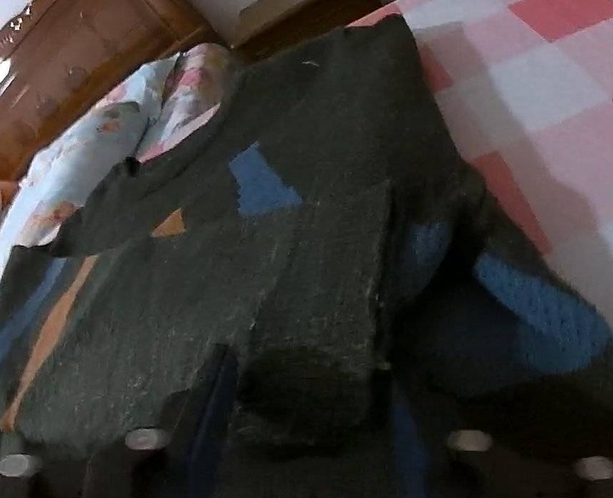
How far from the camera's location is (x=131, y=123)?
1057mm

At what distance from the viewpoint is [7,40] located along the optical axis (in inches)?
52.00

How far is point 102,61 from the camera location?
140.1 centimetres

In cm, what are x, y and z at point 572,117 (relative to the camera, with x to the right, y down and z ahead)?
(10.4, -5.1, 14.4)

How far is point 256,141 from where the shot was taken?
23.6 centimetres

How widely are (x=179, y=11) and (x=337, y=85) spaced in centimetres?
139.1

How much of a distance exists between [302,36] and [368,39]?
1075mm

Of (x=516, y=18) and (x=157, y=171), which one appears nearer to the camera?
(x=516, y=18)

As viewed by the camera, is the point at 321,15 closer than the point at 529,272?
No

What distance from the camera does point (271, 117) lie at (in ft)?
0.798

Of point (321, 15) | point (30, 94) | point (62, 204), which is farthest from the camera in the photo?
point (30, 94)

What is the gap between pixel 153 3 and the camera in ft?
4.192

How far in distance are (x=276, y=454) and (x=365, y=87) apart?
0.165 metres

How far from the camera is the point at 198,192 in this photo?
244mm

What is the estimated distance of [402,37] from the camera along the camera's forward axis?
0.210 meters

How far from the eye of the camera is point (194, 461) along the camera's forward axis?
71 millimetres

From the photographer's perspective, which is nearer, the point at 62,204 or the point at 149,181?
the point at 149,181

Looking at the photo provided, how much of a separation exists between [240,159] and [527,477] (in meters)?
0.207

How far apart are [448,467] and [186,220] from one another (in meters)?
0.192

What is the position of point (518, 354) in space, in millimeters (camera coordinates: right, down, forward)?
(54, 27, 101)

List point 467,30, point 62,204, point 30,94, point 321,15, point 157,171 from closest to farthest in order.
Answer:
point 467,30 < point 157,171 < point 62,204 < point 321,15 < point 30,94

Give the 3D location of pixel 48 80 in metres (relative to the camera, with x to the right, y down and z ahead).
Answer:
(-1.027, -0.667, 1.432)
